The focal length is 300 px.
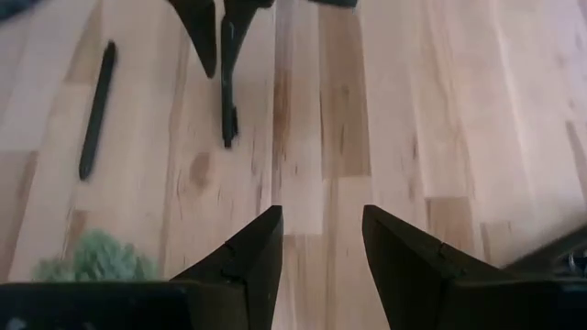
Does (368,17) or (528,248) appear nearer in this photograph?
(528,248)

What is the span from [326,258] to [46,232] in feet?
0.802

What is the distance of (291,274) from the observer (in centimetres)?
24.2

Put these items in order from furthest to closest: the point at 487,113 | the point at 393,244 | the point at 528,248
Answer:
the point at 487,113
the point at 528,248
the point at 393,244

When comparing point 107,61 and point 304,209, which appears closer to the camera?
point 304,209

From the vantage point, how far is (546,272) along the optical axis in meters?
0.230

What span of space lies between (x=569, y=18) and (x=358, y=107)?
0.799ft

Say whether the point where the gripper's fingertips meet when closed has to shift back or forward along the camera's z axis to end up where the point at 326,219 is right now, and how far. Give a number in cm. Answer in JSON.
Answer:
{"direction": "forward", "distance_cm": 14.5}

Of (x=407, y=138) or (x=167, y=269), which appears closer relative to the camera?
(x=167, y=269)

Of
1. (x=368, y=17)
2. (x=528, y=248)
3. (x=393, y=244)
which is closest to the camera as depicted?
(x=393, y=244)

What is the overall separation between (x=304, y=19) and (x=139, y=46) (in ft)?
0.574

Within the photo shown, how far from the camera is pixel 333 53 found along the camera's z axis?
30.1 centimetres

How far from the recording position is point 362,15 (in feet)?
1.027

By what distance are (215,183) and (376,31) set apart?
0.224 metres

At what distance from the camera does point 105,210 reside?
26.0cm

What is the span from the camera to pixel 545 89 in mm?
284

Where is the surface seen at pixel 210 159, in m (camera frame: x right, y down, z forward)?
(-0.081, -0.006, 0.271)

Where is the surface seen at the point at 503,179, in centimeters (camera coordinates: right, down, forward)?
(18.0, 1.2, 26.0)

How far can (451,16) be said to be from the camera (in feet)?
1.017

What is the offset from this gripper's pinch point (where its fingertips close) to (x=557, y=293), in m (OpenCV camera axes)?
(0.020, -0.003, -0.074)

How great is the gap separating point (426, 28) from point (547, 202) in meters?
0.199

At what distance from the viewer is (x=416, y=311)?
0.223 ft

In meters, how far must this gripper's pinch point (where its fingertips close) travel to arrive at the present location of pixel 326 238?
0.147

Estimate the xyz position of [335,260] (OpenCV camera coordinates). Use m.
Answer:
(0.030, 0.078, 0.244)

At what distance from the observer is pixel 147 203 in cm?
26.1

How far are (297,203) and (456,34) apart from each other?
0.239 m

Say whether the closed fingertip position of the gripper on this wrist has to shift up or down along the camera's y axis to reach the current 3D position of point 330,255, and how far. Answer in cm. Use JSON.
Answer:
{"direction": "down", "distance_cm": 5.5}
